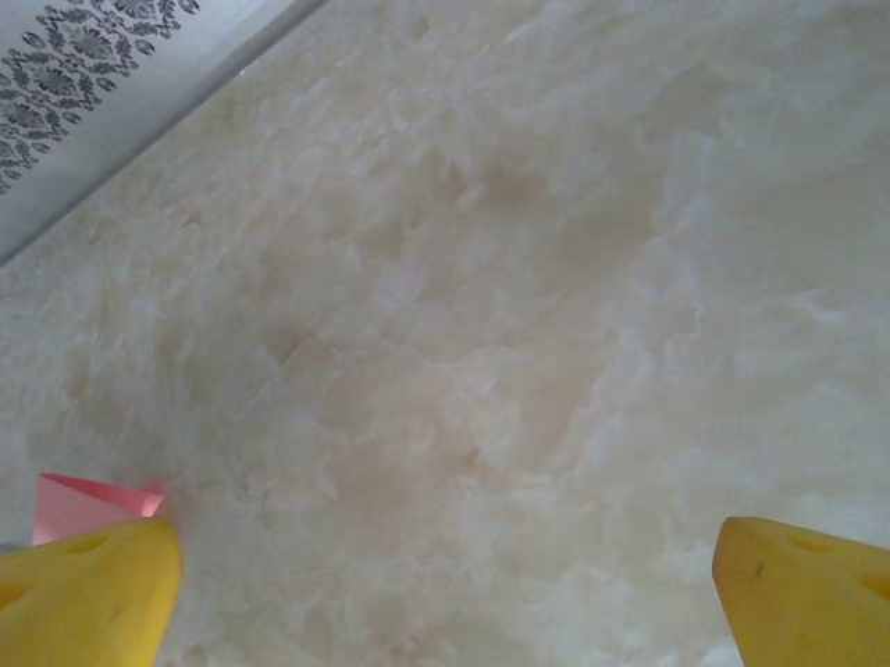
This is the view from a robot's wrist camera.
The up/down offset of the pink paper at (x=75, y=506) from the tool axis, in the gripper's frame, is 18.0 cm down.
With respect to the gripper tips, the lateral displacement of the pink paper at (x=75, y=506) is 24.1 cm left.
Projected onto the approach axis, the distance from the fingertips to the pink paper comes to 20.3 cm.
